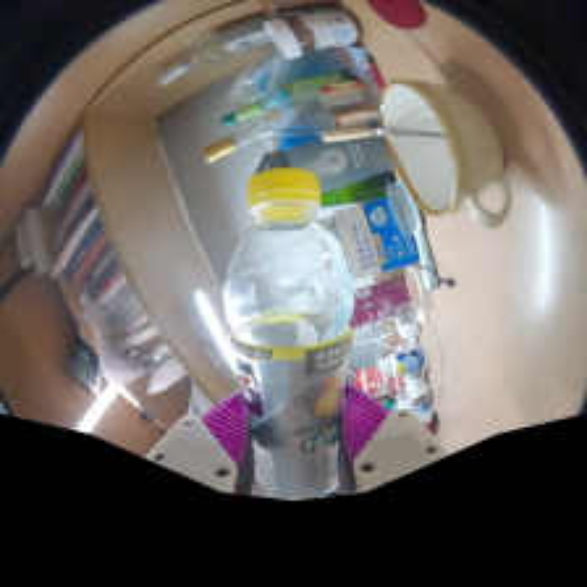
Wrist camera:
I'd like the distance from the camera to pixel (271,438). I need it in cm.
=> 9.5
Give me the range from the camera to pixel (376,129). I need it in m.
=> 0.138
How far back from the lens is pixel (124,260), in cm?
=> 30.0
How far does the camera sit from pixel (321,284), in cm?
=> 8.8
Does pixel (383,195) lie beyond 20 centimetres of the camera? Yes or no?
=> Yes.
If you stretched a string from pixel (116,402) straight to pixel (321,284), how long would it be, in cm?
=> 92.3
